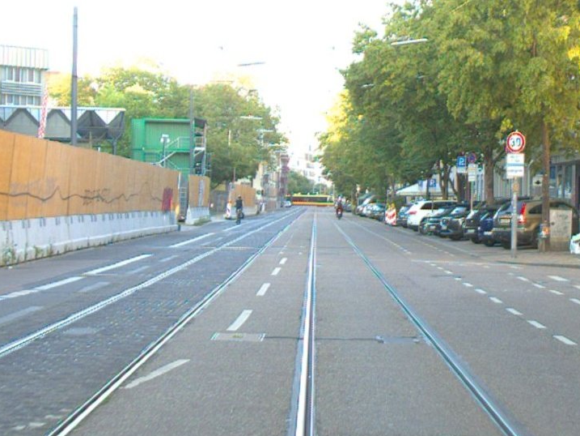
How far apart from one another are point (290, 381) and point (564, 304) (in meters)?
9.72

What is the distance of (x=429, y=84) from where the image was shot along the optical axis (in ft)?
171

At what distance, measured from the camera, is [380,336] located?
14248 millimetres

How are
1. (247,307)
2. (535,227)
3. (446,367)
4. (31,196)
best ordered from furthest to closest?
1. (535,227)
2. (31,196)
3. (247,307)
4. (446,367)

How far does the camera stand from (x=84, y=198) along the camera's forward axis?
137 feet

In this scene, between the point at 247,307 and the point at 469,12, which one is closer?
the point at 247,307

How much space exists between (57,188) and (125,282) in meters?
15.3

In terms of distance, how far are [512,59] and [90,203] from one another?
562 inches

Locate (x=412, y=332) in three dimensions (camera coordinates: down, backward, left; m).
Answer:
(1.25, -14.90, -1.41)

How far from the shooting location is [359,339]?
14065 millimetres

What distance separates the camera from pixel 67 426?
28.0 feet

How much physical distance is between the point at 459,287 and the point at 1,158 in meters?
12.5

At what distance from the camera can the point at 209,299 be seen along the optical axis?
19.2 meters

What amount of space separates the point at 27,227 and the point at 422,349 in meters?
21.8

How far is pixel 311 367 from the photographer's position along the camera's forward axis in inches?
463

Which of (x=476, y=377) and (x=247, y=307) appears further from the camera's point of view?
(x=247, y=307)

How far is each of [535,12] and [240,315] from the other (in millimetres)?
26080

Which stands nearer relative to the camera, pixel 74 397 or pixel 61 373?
pixel 74 397

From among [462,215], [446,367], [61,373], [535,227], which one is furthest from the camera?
[462,215]

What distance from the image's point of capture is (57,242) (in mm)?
36646

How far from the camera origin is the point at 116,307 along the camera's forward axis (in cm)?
1751

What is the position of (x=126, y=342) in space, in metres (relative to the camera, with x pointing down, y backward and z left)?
(1.21, -13.47, 1.68)

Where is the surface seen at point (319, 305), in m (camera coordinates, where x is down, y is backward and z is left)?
(1.18, -18.61, -0.42)
